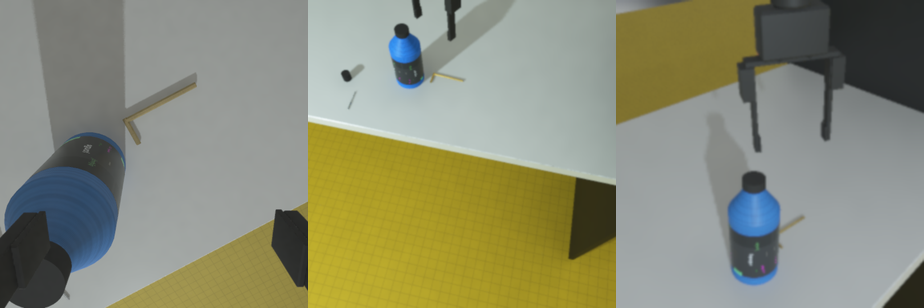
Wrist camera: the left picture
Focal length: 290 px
the bottle at [71, 211] vs the hex key at [152, 107], which is further away
Tell me briefly.
Answer:
Farther: the hex key
what is distance of the spot at pixel [294, 180] to the camera
Tell me briefly.
Answer:
Depth: 298 mm.
Note to self: check how much farther the spot at pixel [76, 30] is from the camera than the spot at pixel [78, 229]. Answer in a sentence.
Answer:
That's about 92 mm.
How far back from the lens is the spot at pixel [247, 306]? Answer in a sentence.
Answer:
The depth is 1395 mm.
